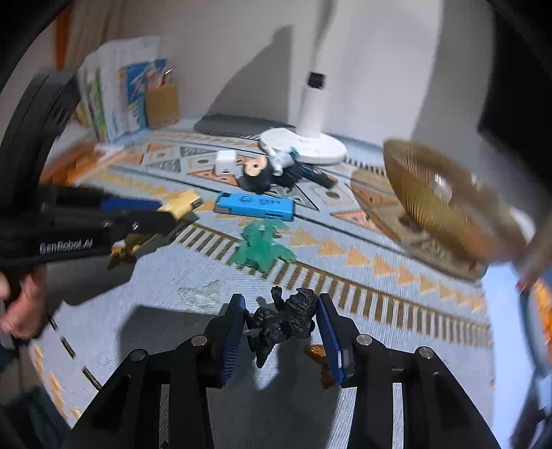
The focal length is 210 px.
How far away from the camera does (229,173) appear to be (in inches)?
10.41

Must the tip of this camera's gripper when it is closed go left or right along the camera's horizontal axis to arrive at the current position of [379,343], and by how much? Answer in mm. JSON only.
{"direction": "right", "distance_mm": 40}

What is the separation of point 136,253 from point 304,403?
0.18 metres

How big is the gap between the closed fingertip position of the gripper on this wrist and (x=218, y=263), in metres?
0.07

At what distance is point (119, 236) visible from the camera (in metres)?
0.10

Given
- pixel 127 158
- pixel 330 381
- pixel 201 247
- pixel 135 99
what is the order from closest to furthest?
pixel 330 381 < pixel 201 247 < pixel 127 158 < pixel 135 99

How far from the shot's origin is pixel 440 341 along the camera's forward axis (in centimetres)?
12.8

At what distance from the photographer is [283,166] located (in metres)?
0.23

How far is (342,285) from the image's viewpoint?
165mm

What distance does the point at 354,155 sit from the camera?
371mm

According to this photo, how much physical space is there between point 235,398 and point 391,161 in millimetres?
262

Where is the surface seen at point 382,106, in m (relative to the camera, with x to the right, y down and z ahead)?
(0.211, -0.278, 0.325)

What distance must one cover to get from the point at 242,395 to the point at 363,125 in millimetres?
477

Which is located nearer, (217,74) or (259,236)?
(259,236)

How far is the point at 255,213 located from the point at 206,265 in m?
0.07

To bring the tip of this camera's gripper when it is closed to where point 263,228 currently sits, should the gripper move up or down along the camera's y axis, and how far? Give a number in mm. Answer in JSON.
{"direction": "up", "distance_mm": 50}

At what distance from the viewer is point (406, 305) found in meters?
0.15

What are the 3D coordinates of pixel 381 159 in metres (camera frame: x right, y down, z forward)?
(0.213, -0.177, 0.377)

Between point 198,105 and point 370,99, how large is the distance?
439 millimetres

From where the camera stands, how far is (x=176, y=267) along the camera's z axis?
0.528ft

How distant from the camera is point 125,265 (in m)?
0.15

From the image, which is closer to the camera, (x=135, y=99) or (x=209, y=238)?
(x=209, y=238)

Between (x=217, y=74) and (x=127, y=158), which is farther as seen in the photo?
(x=217, y=74)

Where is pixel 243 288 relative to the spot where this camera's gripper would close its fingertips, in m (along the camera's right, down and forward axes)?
(-0.027, -0.004, 0.026)

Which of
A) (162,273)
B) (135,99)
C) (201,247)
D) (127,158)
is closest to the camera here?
(162,273)

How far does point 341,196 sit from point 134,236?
237 millimetres

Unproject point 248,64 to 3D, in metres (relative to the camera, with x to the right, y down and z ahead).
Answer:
(-0.067, -0.415, 0.355)
